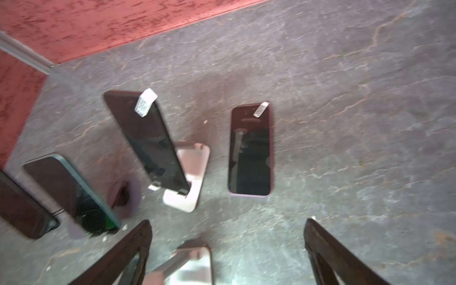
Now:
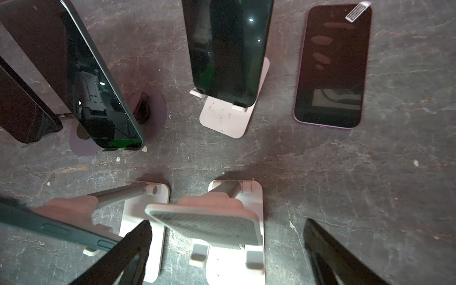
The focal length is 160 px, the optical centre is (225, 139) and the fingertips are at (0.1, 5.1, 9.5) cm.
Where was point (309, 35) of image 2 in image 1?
[233, 128]
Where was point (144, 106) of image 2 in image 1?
[124, 191]
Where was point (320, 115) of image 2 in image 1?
[245, 187]
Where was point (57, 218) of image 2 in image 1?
out of view
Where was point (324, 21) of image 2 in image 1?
[241, 118]
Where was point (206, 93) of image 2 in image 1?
[161, 185]
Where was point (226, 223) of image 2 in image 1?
out of view
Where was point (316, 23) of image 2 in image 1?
[236, 119]
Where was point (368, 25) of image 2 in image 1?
[268, 118]
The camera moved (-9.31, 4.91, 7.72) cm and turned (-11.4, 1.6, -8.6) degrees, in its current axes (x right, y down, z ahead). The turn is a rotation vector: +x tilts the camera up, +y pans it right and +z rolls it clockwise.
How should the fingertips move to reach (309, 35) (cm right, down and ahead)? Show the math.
Match in image 1: (233, 128)
Lens distortion: small
Without the rotation = (233, 128) rotated by (11.4, -1.6, 8.6) degrees = (233, 96)
Disparity in x = 233 - 309 = -76 px
Pixels from centre = 233 - 225 = 8 px
Depth = (focal length × move right - pixels from centre × move ahead) / disparity = (160 × (-9.31) - 8 × 7.72) / (-76) = (-1489.6 - 61.76) / (-76) = -1551.36 / (-76) = 20.4 cm
Right of the camera ≈ 10.8 cm
Down from the camera ≈ -12.3 cm
From the fingertips = (right, down, depth) - fingertips = (10.8, -12.3, 20.4) - (0.1, 5.1, 9.5) = (10.7, -17.4, 10.9) cm
Between the fingers? no
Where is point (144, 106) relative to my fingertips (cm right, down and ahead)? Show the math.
Match in image 1: (124, 191)
Lens distortion: small, but non-square pixels can throw off triangulation
Depth ≈ 24.7 cm
Right of the camera ≈ -12.4 cm
Down from the camera ≈ -4.7 cm
From the fingertips = (right, down, depth) - fingertips = (-12.4, -4.7, 24.7) - (0.1, 5.1, 9.5) = (-12.5, -9.8, 15.2) cm
Between the fingers? no
